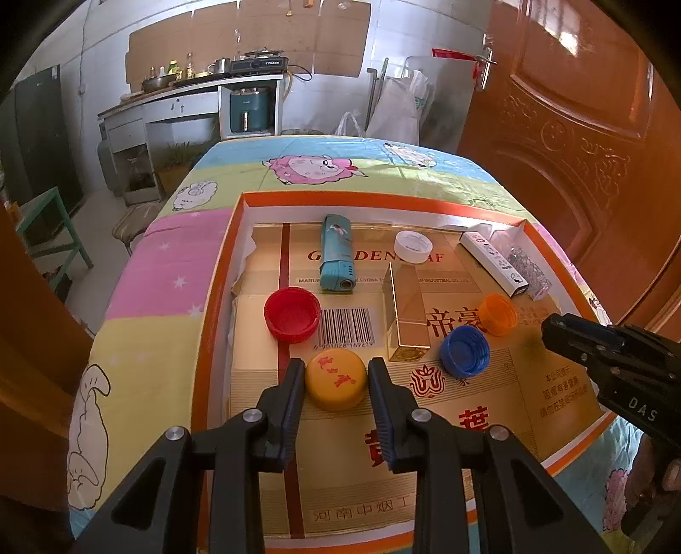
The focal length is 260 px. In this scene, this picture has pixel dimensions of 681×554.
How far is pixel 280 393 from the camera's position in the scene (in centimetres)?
9.3

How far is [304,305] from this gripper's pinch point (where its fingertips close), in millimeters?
39

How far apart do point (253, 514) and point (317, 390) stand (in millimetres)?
71

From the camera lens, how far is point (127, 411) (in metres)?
0.100

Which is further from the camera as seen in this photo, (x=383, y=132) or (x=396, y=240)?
(x=383, y=132)

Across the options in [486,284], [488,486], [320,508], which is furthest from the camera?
[486,284]

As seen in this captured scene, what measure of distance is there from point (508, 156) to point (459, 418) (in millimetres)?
819

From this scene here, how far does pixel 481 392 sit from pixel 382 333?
72mm

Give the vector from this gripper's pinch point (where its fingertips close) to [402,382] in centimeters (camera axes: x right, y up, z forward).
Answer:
(3.5, -1.0, 0.3)

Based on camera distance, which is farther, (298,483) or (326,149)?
(326,149)

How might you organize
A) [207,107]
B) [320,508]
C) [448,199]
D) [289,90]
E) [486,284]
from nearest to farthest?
[320,508] < [486,284] < [448,199] < [207,107] < [289,90]

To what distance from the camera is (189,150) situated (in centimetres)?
134.6

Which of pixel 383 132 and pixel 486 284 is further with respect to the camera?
pixel 383 132

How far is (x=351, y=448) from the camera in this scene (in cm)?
11.1

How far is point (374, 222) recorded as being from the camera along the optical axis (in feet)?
0.736

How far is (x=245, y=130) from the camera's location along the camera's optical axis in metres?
1.249

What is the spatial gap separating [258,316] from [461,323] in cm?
12.9

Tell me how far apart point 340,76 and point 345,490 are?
204.6 cm

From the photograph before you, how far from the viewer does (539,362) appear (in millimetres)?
150

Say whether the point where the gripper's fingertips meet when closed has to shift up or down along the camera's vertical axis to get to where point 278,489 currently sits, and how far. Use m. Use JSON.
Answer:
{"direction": "down", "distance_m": 0.053}

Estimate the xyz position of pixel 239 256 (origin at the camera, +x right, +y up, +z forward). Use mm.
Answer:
(-71, 30, 178)

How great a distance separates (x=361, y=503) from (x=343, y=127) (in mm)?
1236

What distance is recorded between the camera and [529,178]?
53.2cm

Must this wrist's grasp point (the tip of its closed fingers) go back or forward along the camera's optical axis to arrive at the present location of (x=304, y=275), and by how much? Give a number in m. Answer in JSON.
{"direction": "forward", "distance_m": 0.043}

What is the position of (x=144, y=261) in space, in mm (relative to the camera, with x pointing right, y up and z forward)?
(-162, 31, 173)

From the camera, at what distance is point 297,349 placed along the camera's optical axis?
0.138m

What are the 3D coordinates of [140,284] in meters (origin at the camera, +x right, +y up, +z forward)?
(-0.151, 0.010, 0.157)
